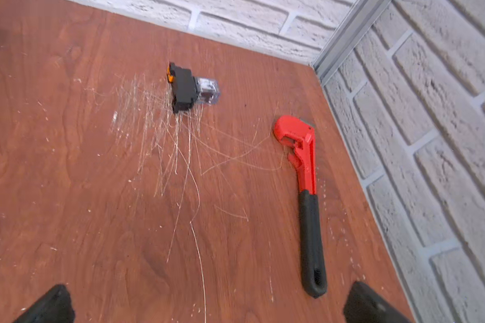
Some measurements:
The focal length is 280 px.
500 millimeters forward along the gripper axis — would that still leave it short of the red wrench at (305, 172)?
[A] No [B] Yes
-> [A] No
Quick one: lateral offset from the jaws to the red wrench at (305, 172)?
[A] left by 117 millimeters [B] right by 117 millimeters
-> [B] right by 117 millimeters
